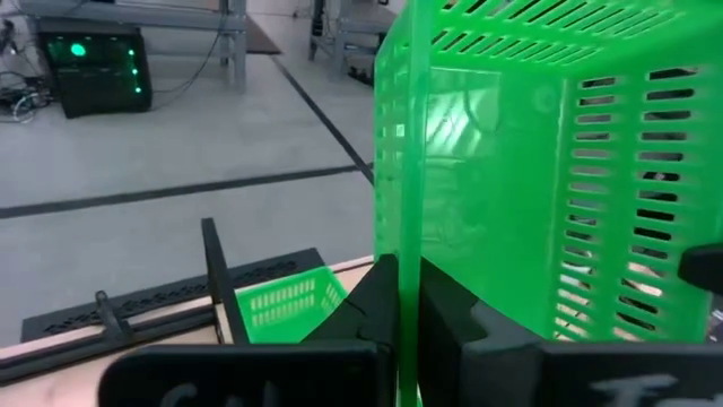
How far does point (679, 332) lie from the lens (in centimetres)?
12.9

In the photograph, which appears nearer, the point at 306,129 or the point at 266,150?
the point at 266,150

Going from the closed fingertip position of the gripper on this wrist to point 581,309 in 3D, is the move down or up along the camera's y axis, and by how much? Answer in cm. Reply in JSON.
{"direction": "down", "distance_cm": 2.5}

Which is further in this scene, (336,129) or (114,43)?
(336,129)

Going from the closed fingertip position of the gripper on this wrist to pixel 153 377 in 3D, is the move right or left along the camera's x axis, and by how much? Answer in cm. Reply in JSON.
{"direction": "left", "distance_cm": 3.1}

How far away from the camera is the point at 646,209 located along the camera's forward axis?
13.7 centimetres

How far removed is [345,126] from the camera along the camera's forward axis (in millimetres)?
2915

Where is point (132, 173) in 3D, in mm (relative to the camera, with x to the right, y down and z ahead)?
(-1239, -182, 1937)

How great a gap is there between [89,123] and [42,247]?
3.542 ft

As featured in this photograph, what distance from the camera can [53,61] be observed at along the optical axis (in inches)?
81.81

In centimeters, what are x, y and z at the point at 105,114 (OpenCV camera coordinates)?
(-166.6, -59.6, 232.7)

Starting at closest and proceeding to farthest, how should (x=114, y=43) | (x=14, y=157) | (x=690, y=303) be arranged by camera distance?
1. (x=690, y=303)
2. (x=14, y=157)
3. (x=114, y=43)

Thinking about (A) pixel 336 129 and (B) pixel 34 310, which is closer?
(B) pixel 34 310

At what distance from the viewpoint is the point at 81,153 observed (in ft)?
6.49

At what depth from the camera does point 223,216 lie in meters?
1.82

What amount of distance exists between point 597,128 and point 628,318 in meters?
0.08

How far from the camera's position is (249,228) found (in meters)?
1.78

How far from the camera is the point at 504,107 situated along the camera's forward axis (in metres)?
0.16

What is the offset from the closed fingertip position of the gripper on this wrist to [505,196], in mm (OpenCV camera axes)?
(51, -24, 51)

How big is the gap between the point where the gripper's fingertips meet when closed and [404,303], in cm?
2.6

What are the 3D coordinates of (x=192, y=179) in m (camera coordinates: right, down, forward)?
(-0.946, -0.156, 1.999)

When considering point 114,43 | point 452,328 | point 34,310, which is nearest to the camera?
point 452,328

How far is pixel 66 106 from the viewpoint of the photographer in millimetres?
2206

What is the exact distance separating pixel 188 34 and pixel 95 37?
0.77 m

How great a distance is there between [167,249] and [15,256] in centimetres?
52.7

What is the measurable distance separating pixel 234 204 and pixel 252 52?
97.58 inches

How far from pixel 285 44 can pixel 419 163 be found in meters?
4.62
